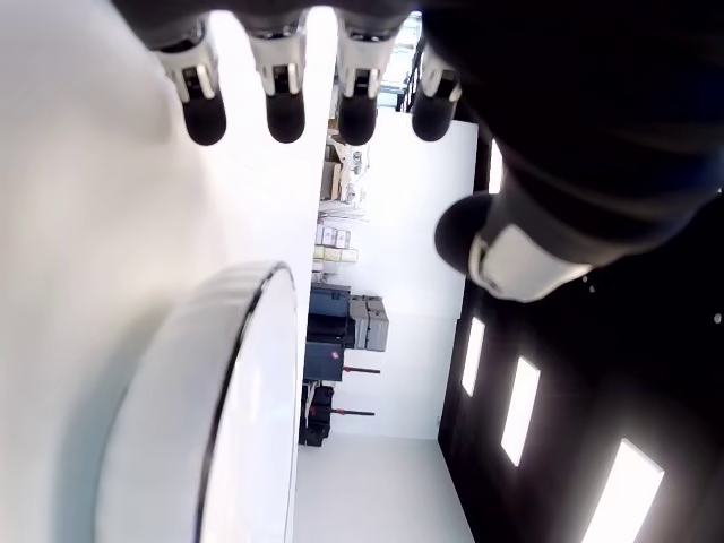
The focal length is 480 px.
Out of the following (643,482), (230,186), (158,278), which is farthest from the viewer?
(643,482)

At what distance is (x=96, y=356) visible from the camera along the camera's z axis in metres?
0.090

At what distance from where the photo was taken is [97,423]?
0.089 metres

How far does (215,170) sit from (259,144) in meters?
0.081

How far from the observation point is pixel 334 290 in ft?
17.581

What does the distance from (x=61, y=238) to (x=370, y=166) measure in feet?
16.661

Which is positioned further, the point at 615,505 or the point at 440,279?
the point at 440,279

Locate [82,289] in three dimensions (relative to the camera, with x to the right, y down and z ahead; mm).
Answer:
(-57, 3, 83)

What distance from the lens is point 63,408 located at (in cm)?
7.6

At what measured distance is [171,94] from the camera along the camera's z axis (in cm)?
11.7

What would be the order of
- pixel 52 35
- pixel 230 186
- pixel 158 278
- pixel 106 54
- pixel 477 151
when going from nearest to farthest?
pixel 52 35, pixel 106 54, pixel 158 278, pixel 230 186, pixel 477 151

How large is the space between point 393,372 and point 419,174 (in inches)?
86.97

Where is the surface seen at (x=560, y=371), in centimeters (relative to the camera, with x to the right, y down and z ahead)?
(149.8, 72.8, 323.2)

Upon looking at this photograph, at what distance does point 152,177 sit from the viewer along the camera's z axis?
11.4cm

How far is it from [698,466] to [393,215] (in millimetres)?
3985

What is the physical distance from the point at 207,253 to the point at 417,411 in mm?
5461

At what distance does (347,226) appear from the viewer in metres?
5.206

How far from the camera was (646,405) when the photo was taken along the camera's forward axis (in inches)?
89.45

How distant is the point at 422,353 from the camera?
5.202m

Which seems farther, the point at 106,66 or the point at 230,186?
the point at 230,186

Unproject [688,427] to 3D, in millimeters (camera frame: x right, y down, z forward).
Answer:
(1785, 832, 1912)

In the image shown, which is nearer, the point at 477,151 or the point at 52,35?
the point at 52,35

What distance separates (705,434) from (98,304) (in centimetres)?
264.8
